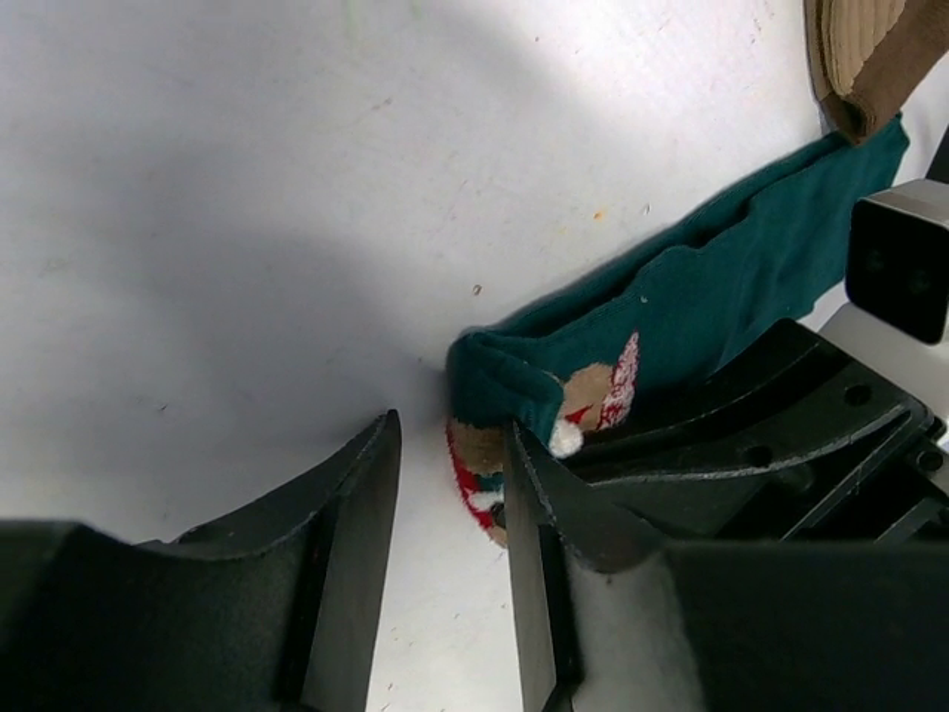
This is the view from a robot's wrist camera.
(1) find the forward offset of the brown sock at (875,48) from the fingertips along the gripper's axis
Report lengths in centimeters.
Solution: 12.2 centimeters or so.
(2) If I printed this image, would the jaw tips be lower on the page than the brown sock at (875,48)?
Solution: Yes.
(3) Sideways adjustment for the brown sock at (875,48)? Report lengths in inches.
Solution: Estimate: 5.4 inches right.
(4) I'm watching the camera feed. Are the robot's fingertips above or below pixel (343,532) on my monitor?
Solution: The robot's fingertips appear above pixel (343,532) in the photo.
